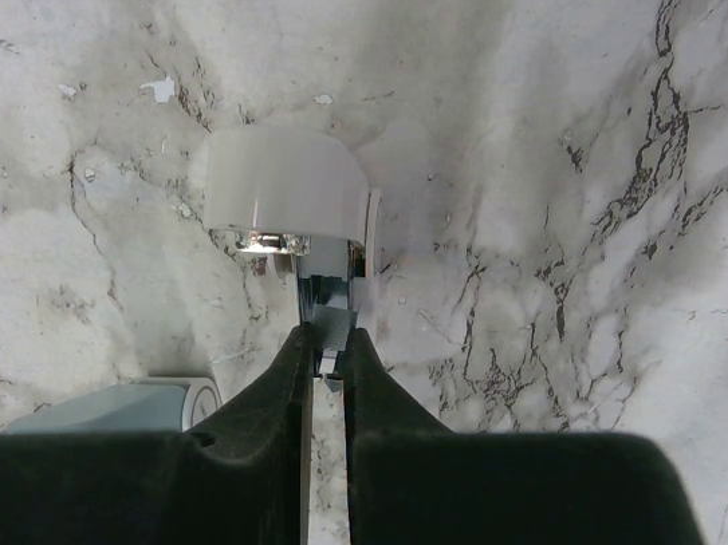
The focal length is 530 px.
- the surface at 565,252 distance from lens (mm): 151
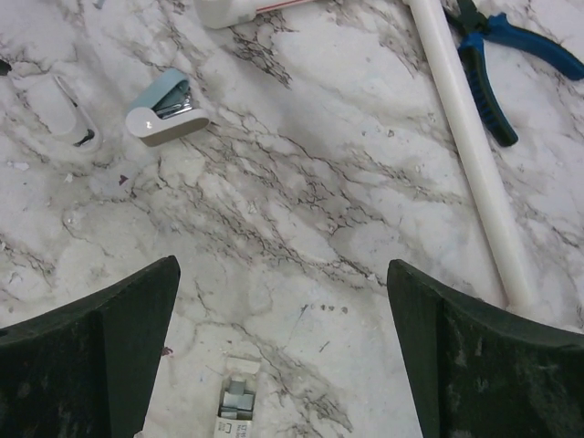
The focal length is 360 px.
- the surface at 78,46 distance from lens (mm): 322
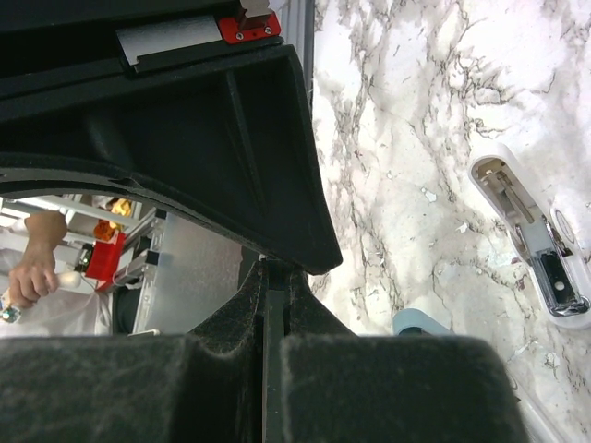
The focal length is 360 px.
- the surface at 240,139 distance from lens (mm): 113
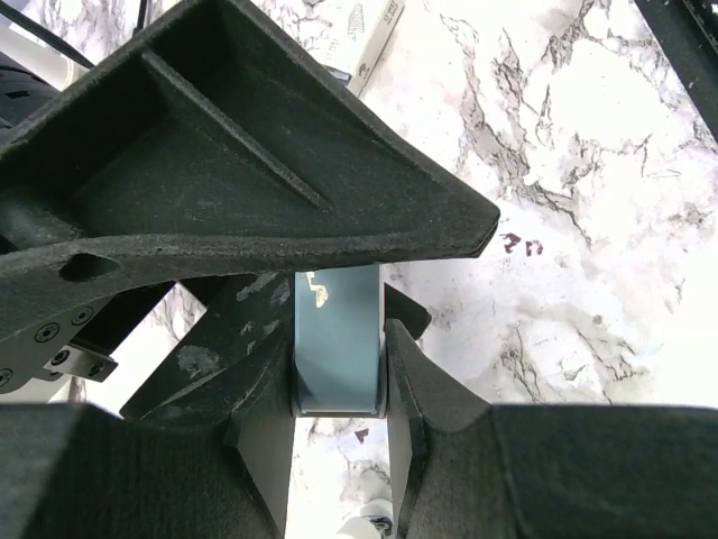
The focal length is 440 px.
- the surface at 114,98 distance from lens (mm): 87
